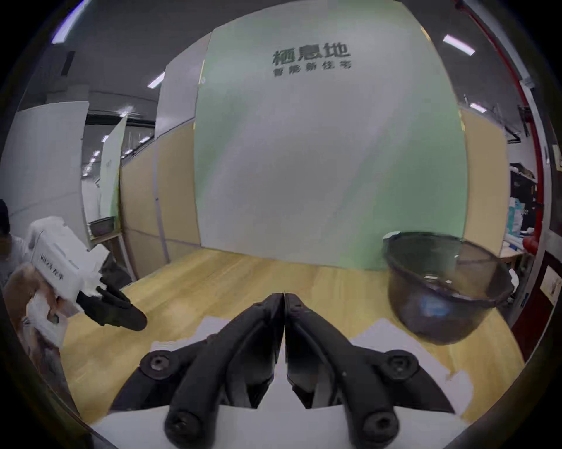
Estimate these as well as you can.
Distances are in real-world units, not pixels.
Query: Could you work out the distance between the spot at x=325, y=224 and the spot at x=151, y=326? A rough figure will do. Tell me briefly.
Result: It comes to 588 millimetres.
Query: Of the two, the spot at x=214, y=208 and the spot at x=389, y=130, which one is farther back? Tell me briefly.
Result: That would be the spot at x=214, y=208.
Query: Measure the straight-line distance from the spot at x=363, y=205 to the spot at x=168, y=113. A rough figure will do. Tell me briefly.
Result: Somewhere around 1143 millimetres.
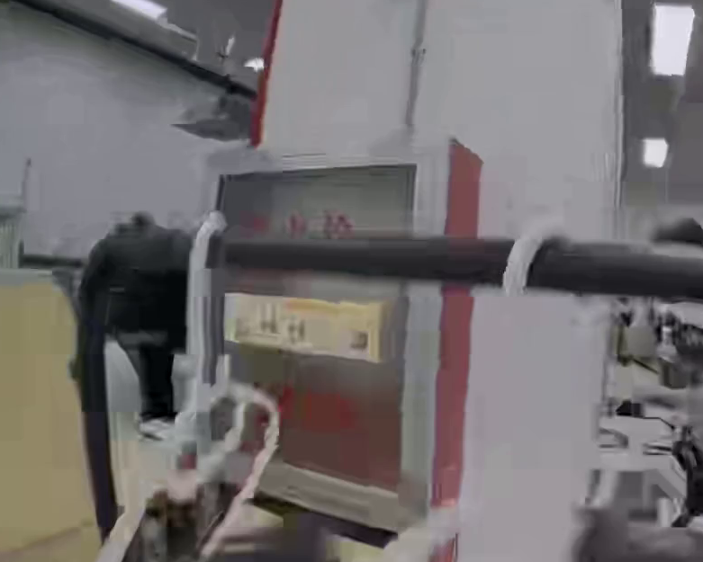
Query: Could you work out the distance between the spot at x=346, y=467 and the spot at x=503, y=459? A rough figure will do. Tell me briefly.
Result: It comes to 369 millimetres.
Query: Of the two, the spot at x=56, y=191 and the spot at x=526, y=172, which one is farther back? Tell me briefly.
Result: That would be the spot at x=56, y=191.
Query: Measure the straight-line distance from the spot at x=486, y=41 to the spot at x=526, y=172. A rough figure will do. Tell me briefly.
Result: Somewhere around 358 millimetres.
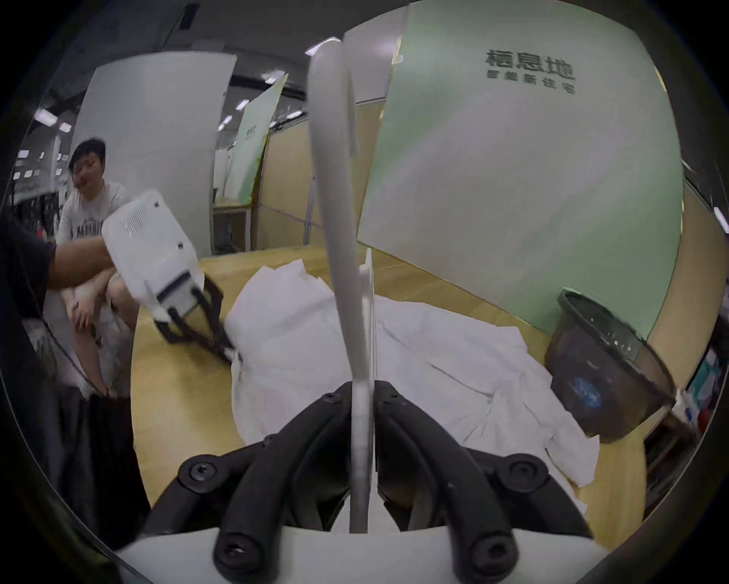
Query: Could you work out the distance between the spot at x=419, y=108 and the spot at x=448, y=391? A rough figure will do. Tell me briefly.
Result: It comes to 862 millimetres.
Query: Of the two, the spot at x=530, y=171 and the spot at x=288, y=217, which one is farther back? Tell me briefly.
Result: That would be the spot at x=288, y=217.
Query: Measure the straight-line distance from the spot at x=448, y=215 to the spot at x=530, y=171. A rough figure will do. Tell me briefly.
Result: Somewhere around 299 millimetres.
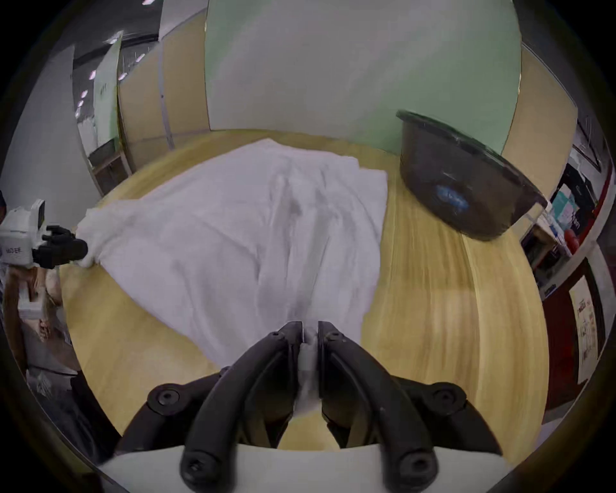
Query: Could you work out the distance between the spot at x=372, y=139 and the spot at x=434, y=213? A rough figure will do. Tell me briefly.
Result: It comes to 345 millimetres.
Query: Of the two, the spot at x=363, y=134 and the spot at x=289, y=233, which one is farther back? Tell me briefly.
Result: That would be the spot at x=363, y=134.
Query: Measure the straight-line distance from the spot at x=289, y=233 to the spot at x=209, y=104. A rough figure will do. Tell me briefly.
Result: Somewhere around 805 millimetres.
